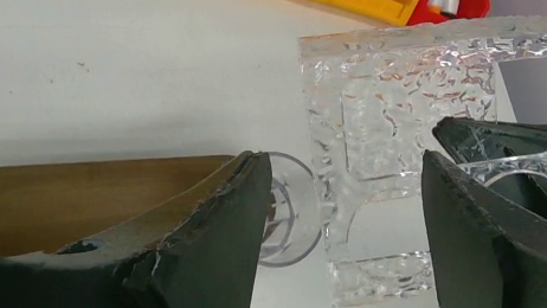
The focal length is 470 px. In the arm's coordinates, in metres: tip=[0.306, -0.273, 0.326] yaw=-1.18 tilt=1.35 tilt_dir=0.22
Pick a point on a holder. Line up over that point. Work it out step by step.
Holder: at (437, 101)
Where the gripper would land: (319, 170)
Offset right in the image ≈ 0.036 m
Offset up in the image ≈ 0.027 m
Image right, in the arm's axes = (cos(yaw), sin(yaw)) = (cos(-1.18), sin(-1.18)) = (0.381, -0.925)
Image up, in the arm's axes = (-sin(yaw), cos(yaw)) = (0.925, 0.381)
Move = offset right × image right + offset up × image up = 0.036 × (0.381, -0.925) + 0.027 × (0.925, 0.381) = (0.039, -0.023) m
New position = tip + move = (0.306, -0.273) + (0.039, -0.023) = (0.345, -0.296) m
Length of the move = √(0.039² + (-0.023)²) = 0.045 m
Lined up to begin with (within 0.02 m)? 0.045 ≥ 0.02, so no
